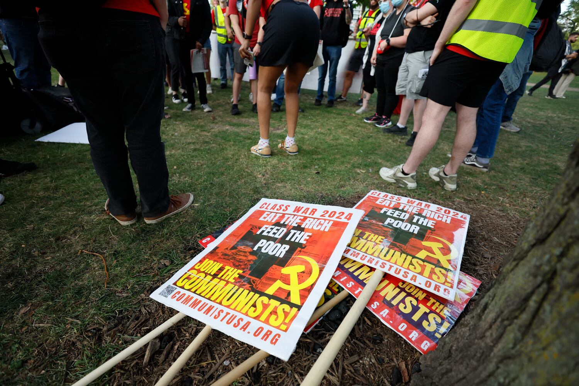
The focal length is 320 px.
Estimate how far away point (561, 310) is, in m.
0.53
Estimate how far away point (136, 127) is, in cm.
115.7
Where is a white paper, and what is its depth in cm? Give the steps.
Pixel: (68, 134)
Endpoints: (36, 139), (85, 132)
Size in the image = √((85 − 36)² + (139 − 132)²) = 49 px
Real size ≈ 35.3 cm
Distance = focal length × real size / size in the image = 320 × 35.3 / 49 = 230.5 cm
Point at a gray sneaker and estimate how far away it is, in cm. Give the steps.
Pixel: (399, 177)
Endpoints: (380, 170), (415, 183)
Size in the image = √((415 − 380)² + (183 − 170)²) = 37 px
Real size ≈ 21.2 cm
Distance = focal length × real size / size in the image = 320 × 21.2 / 37 = 183.4 cm
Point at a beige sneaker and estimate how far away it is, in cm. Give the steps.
Pixel: (173, 207)
Endpoints: (148, 223), (192, 194)
Size in the image = √((192 − 148)² + (223 − 194)²) = 53 px
Real size ≈ 24.0 cm
Distance = focal length × real size / size in the image = 320 × 24.0 / 53 = 144.9 cm
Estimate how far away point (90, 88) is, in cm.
106.9
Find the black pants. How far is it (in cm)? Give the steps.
Pixel: (116, 97)
Endpoints: (92, 16), (149, 215)
Size in the image = √((149 − 92)² + (215 − 16)²) = 207 px
Real size ≈ 71.6 cm
Distance = focal length × real size / size in the image = 320 × 71.6 / 207 = 110.7 cm
